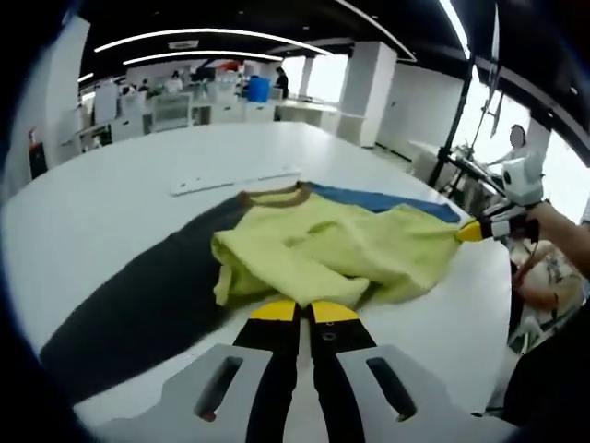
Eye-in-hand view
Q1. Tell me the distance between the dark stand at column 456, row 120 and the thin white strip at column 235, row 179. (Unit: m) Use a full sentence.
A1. Between the dark stand at column 456, row 120 and the thin white strip at column 235, row 179, the distance is 0.87 m.

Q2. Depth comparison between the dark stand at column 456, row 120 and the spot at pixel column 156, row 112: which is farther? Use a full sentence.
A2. Between the dark stand at column 456, row 120 and the spot at pixel column 156, row 112, the object deeper in the scene is the spot at pixel column 156, row 112.

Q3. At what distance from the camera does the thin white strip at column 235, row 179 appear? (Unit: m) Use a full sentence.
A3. Looking through the camera, the thin white strip at column 235, row 179 is about 0.37 m away.

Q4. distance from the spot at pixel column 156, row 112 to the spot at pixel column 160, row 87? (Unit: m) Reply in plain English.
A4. Straight-line distance, the spot at pixel column 156, row 112 to the spot at pixel column 160, row 87: 4.12 m.

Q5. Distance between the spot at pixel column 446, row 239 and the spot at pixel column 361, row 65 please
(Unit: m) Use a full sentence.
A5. Measured point to point, the spot at pixel column 446, row 239 and the spot at pixel column 361, row 65 are 4.31 m apart.

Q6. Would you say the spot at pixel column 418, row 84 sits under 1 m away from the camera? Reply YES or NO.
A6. NO

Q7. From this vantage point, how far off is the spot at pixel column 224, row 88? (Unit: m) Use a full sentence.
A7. In this image, the depth of the spot at pixel column 224, row 88 is roughly 1.67 m.

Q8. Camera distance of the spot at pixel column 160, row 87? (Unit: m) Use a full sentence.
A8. The estimated depth of the spot at pixel column 160, row 87 from the camera is 3.40 m.

